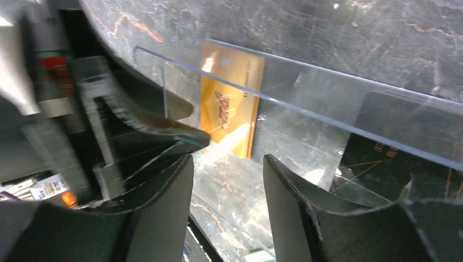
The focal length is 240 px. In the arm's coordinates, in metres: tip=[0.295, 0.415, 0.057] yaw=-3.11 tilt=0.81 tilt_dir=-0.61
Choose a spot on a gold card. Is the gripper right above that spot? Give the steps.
Gold card: at (229, 105)
Spot straight below the gripper: (269, 133)
Error right in the image ≈ -0.040 m
Error up in the image ≈ 0.014 m
Image right, in the arm's axes = (cos(yaw), sin(yaw)) = (cos(-3.11), sin(-3.11)) = (-1.000, -0.032)
Image up, in the arm's axes = (-sin(yaw), cos(yaw)) = (0.032, -1.000)
Move = error right × image right + error up × image up = -0.040 × (-1.000, -0.032) + 0.014 × (0.032, -1.000) = (0.040, -0.013) m
New position = tip + move = (0.295, 0.415) + (0.040, -0.013) = (0.335, 0.402) m
Length of the move = √(0.040² + (-0.013)²) = 0.042 m
Lined up (within 0.02 m)? 0.042 ≥ 0.02, so no
